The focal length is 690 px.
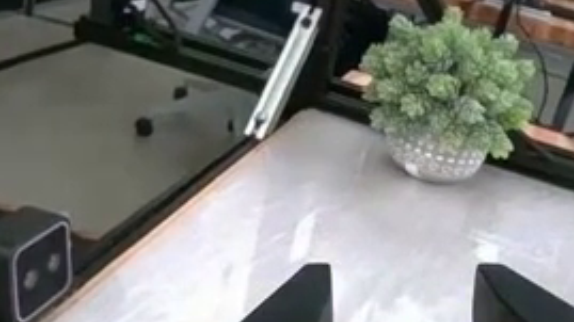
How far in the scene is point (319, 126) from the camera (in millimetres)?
708

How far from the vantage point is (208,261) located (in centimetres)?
45.2

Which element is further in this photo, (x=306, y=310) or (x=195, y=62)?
(x=195, y=62)

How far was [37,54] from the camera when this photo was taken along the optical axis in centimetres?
347.2

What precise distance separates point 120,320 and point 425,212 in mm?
282

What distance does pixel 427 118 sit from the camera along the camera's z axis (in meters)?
0.564

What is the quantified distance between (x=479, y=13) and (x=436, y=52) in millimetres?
1138

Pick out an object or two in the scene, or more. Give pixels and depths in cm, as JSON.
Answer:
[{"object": "table", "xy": [380, 316], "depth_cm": 43.0}]

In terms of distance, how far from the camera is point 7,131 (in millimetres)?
2658

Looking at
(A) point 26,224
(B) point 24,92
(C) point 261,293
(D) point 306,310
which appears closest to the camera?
(D) point 306,310

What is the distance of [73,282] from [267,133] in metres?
0.295

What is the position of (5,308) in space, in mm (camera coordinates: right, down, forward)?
(-136, 72, 349)

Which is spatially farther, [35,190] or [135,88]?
[135,88]

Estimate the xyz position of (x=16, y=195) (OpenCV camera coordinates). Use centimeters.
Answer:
(-84.4, 11.0, 225.9)

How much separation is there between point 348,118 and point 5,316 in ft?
1.506

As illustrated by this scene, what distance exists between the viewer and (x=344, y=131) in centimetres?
70.8

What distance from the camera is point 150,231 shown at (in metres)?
0.472

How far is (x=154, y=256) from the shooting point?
0.447m
